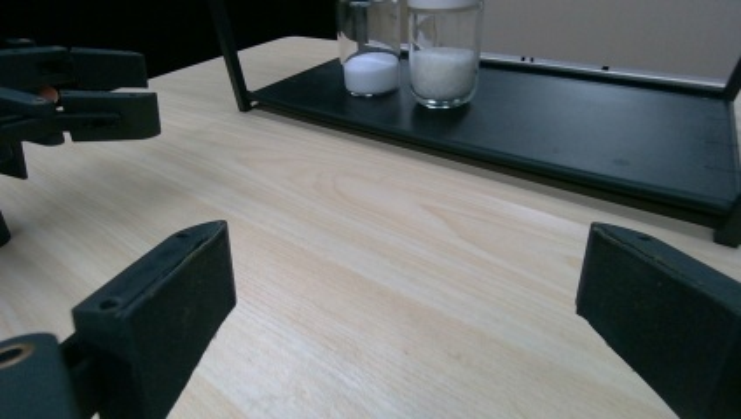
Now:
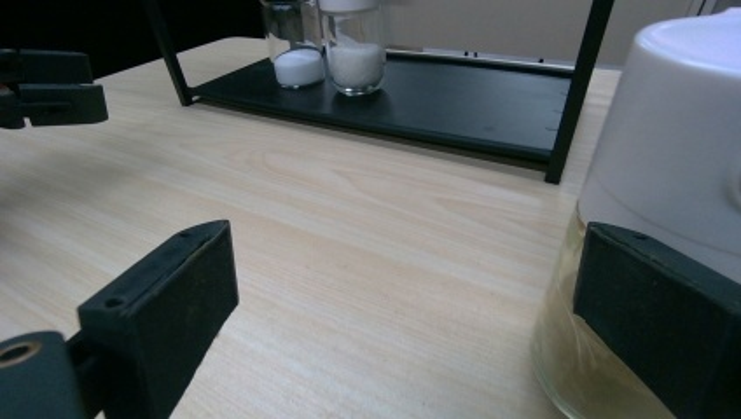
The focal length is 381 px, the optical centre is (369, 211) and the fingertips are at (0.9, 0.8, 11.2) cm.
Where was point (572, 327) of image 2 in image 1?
out of view
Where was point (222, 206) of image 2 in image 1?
[288, 247]
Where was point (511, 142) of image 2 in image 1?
[658, 183]
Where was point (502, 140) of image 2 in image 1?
[644, 180]
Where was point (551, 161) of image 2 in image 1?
[732, 217]
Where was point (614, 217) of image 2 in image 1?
out of view
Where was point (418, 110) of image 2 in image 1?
[522, 132]
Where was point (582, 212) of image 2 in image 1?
out of view
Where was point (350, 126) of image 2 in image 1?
[436, 148]
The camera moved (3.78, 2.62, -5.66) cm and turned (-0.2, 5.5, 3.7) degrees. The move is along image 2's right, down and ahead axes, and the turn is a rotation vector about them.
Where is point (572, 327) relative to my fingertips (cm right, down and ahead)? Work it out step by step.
In image 1: out of view, so can't triangulate
Depth by eye ≈ 11.5 cm
Right of the camera = (x − centre x) × depth ÷ focal length = (572 − 369) × 11.5 ÷ 381 = 6.1 cm
Down from the camera = (y − centre y) × depth ÷ focal length = (327 − 211) × 11.5 ÷ 381 = 3.5 cm
From the fingertips = (right, down, depth) − fingertips = (6.1, 3.5, 11.5) − (0.9, 0.8, 11.2) = (5.2, 2.7, 0.3) cm
Between the fingers? no
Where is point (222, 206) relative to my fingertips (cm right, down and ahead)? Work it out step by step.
In image 1: (288, 247)
Lens distortion: small
Without the rotation = (288, 247) rotated by (0.2, -5.5, -3.7) degrees = (251, 253)
Disparity in y = 253 − 206 = 47 px
Pixels from centre = 253 − 211 = 42 px
Depth = (focal length × move down − pixels from centre × move ahead) ÷ disparity = (381 × 2.62 − 42 × (-5.66)) ÷ 47 = (998.22 − (-237.72)) ÷ 47 = 1235.94 ÷ 47 = 26.3 cm
Right of the camera = (x − centre x) × depth ÷ focal length = (222 − 369) × 26.3 ÷ 381 = -10.1 cm
Down from the camera = (y − centre y) × depth ÷ focal length = (206 − 211) × 26.3 ÷ 381 = -0.3 cm
From the fingertips = (right, down, depth) − fingertips = (-10.1, -0.3, 26.3) − (0.9, 0.8, 11.2) = (-11.0, -1.1, 15.1) cm
Between the fingers? no
